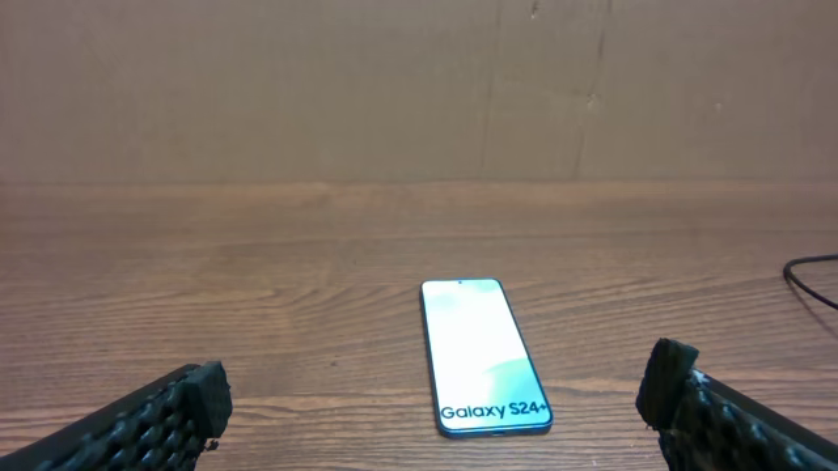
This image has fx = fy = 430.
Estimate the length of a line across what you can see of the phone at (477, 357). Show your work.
True size ≈ 7.6 cm
Endpoints: (429, 364), (526, 351)
Size in the image = √((526 - 429)² + (364 - 351)²) = 98 px
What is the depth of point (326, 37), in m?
0.515
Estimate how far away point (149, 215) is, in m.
0.511
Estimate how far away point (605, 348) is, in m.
0.341
